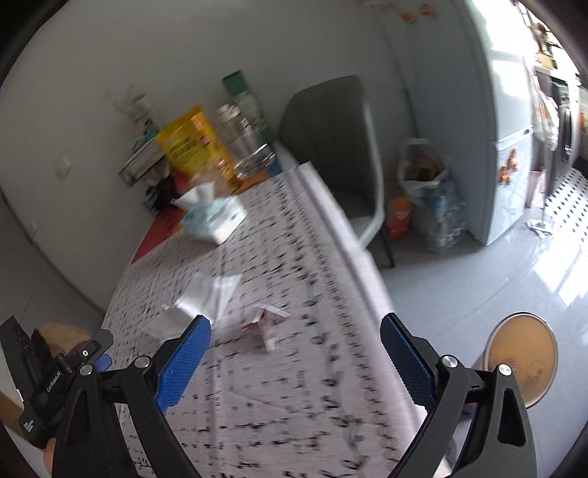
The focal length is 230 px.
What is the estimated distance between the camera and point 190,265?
42.6cm

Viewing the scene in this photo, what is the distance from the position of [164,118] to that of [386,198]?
114.3cm

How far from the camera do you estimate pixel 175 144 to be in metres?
0.607

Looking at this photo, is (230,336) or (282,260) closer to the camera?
(230,336)

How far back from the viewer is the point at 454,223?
0.899m

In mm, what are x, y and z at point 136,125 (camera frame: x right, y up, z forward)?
(-704, 564, 703)

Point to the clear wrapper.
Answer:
[205,299]

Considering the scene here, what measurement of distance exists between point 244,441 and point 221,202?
39.6cm

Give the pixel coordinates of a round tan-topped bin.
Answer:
(522, 364)

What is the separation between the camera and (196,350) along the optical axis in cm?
9.3

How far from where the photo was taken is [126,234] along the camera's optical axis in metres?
1.020

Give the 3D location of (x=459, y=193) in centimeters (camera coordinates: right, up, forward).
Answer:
(83.1, 29.7, 87.9)

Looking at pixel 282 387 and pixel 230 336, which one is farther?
pixel 230 336

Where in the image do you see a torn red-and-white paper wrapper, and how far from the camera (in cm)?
(266, 321), 23.8 cm

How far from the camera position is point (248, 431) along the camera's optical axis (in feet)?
0.546

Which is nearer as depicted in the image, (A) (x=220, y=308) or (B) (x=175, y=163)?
(A) (x=220, y=308)

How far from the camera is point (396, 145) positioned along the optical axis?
1012mm

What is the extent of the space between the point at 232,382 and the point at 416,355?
0.687ft

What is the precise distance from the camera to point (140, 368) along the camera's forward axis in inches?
2.45

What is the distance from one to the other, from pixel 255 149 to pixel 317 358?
1.901 ft
